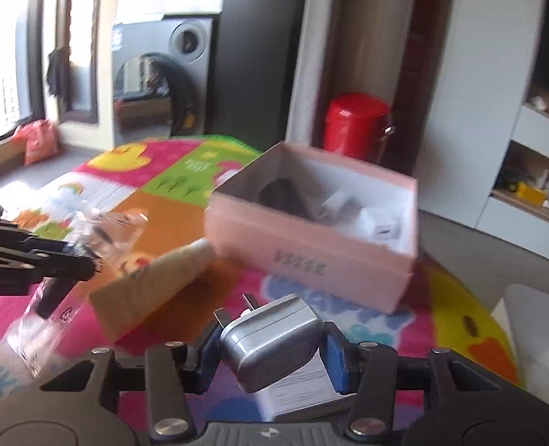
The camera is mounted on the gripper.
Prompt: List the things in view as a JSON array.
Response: ["open pink box", "silver two-pin plug", "cardboard tube", "clear plastic wrapper", "flat white object", "red bin", "front-loading washing machine", "black gripper", "colourful floral cloth"]

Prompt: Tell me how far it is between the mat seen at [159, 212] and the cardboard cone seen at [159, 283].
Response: Approximately 159 mm.

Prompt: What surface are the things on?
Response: a colourful floral cloth

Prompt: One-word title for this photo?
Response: Unpacking

